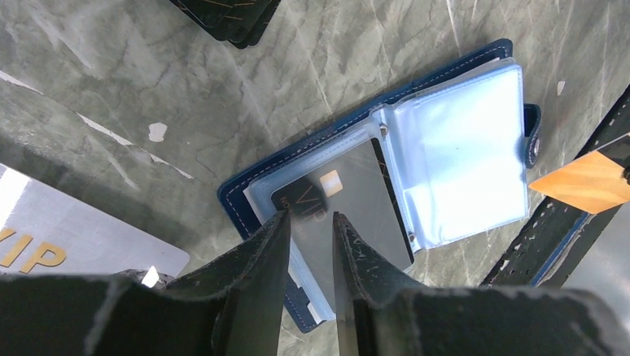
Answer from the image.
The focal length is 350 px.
<question>depth of the point at <129, 149>
[A] 12.5 centimetres [B] 5.8 centimetres</question>
<answer>[A]</answer>
<question>Let me know whether the point at <610, 155> is farther from the camera than 30 centimetres.
[A] No [B] Yes</question>
<answer>[A]</answer>
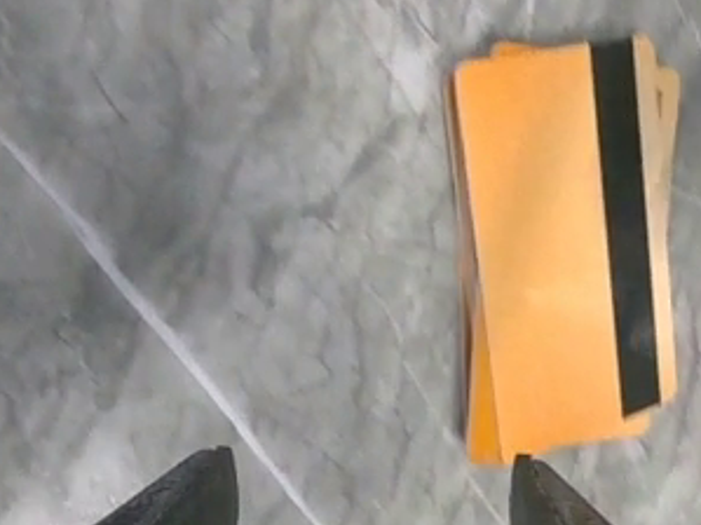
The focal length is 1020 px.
<question>depth of the point at <380, 200>
[A] 5.7 centimetres [B] 13.2 centimetres [C] 20.2 centimetres [D] 8.7 centimetres</question>
<answer>[C]</answer>
<question>Let me know whether the point at <699, 451> is farther from the camera than 60 centimetres.
[A] No [B] Yes</question>
<answer>[A]</answer>
